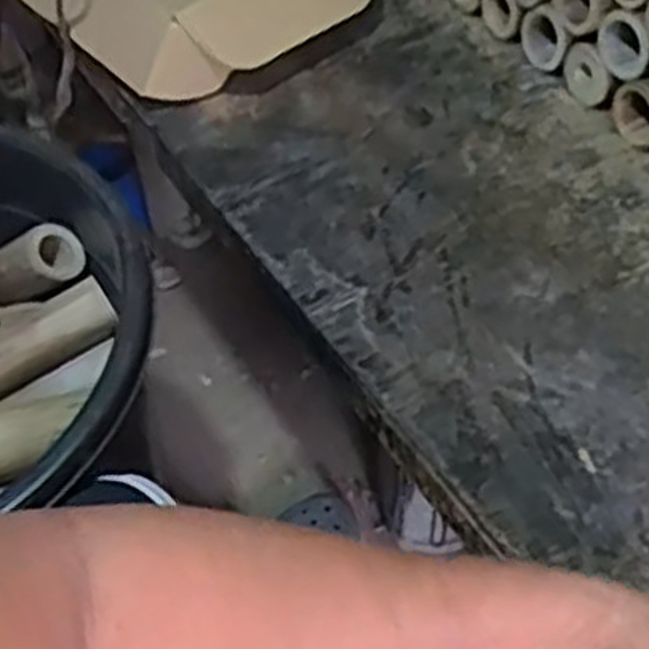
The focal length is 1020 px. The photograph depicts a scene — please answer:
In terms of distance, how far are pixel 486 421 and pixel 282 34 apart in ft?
1.323

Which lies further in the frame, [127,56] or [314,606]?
[127,56]

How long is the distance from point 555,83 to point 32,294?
1.641 feet

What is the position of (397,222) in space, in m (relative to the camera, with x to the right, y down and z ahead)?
(0.057, -0.079, 0.810)

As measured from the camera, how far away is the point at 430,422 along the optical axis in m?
0.682

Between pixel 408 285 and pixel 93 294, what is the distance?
0.284m

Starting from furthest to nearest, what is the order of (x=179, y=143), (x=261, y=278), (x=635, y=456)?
1. (x=179, y=143)
2. (x=261, y=278)
3. (x=635, y=456)

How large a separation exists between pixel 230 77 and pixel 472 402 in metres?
0.384

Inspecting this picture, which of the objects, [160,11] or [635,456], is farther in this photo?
[160,11]

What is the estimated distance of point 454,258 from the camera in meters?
0.786

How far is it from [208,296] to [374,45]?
590 mm

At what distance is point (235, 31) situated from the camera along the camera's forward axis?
2.894ft

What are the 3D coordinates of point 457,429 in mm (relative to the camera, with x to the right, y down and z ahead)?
(89, 70, 679)

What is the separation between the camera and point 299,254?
789mm

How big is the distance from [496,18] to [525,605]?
2.140ft

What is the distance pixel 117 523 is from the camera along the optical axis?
1.381 ft

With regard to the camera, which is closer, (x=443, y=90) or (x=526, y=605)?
(x=526, y=605)

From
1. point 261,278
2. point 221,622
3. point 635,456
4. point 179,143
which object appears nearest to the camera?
point 221,622

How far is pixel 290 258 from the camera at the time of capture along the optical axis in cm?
78.6

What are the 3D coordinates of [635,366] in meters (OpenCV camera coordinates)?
(0.216, 0.030, 0.710)

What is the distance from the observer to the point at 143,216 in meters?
1.545

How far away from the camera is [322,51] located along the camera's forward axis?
0.941 meters

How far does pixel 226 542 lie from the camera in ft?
1.401
